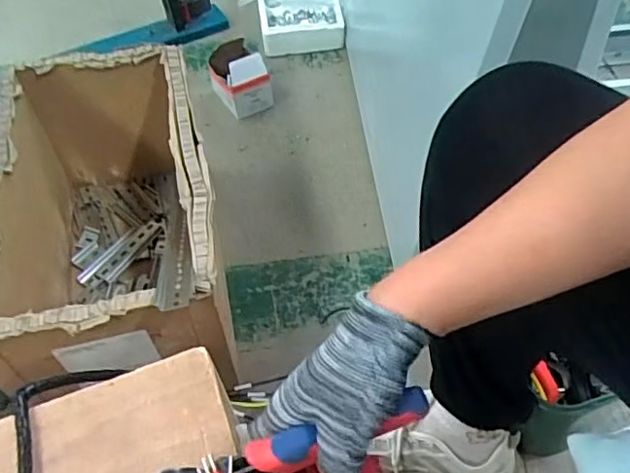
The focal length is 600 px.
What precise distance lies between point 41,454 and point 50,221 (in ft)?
1.48

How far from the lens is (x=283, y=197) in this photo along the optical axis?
0.98 meters

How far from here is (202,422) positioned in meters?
0.45

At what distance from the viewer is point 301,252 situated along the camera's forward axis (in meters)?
0.93

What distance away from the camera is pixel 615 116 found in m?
0.34

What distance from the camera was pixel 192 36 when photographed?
4.132 feet

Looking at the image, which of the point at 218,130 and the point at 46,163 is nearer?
the point at 46,163

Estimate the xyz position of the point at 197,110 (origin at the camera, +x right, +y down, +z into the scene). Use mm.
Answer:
(-223, -240, 1138)

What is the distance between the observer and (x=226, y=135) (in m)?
1.08

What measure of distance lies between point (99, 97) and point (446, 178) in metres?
0.59

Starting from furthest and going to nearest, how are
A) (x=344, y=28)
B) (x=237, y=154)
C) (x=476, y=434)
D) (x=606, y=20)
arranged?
(x=344, y=28) > (x=237, y=154) > (x=606, y=20) > (x=476, y=434)

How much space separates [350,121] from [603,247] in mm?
807

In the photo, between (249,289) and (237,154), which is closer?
(249,289)

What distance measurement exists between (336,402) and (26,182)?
0.57m

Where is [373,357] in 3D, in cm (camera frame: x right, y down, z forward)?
(3.4, 6.9, 33.9)

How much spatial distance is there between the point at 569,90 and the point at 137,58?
0.62 meters

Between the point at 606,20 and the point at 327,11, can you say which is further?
the point at 327,11

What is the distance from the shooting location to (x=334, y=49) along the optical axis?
4.045ft

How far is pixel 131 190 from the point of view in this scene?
986 millimetres

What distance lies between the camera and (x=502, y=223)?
1.110 feet

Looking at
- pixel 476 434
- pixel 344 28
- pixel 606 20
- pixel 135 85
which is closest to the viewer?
pixel 476 434

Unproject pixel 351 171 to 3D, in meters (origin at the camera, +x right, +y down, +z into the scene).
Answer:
(0.062, -0.110, 1.017)

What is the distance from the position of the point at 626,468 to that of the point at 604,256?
0.706ft
